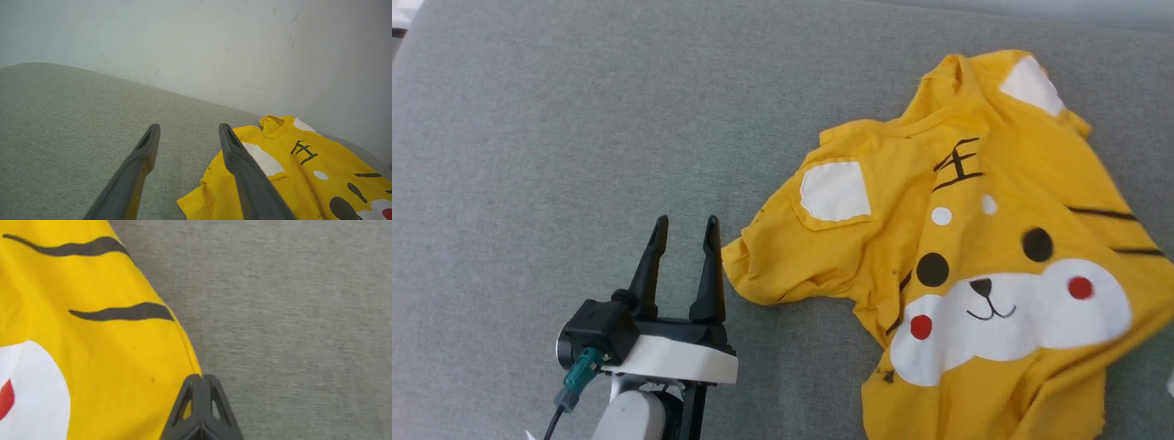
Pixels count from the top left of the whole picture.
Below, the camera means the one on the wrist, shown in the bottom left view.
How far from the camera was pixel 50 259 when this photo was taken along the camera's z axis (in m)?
0.15

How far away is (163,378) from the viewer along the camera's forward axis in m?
0.13

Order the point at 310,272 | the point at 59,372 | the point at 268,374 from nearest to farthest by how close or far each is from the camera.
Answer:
1. the point at 59,372
2. the point at 268,374
3. the point at 310,272

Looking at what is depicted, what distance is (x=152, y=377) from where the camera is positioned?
13.1 centimetres

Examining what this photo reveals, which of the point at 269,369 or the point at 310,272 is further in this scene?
the point at 310,272

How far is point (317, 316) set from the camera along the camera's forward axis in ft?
0.56

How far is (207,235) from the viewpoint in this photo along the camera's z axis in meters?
0.18

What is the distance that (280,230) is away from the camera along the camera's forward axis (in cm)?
19.3

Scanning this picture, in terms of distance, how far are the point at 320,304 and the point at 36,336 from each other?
160mm

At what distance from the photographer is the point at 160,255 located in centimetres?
17.5

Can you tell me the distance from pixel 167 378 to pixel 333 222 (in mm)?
164

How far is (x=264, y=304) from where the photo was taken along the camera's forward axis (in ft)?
0.56

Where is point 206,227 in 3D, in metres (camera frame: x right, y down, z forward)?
(0.006, -0.067, 0.187)

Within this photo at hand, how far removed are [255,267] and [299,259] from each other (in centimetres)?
3.1

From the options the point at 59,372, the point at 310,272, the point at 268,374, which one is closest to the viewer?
the point at 59,372

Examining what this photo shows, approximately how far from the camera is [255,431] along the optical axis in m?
0.14

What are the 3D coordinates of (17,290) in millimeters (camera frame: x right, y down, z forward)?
(-93, -20, 147)

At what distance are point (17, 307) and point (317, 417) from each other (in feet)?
0.55

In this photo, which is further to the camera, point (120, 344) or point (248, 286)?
point (248, 286)

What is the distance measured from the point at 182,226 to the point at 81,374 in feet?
0.37

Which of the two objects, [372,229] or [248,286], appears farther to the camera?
[372,229]

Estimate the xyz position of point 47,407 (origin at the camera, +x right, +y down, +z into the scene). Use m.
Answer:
(-0.068, 0.035, 0.126)
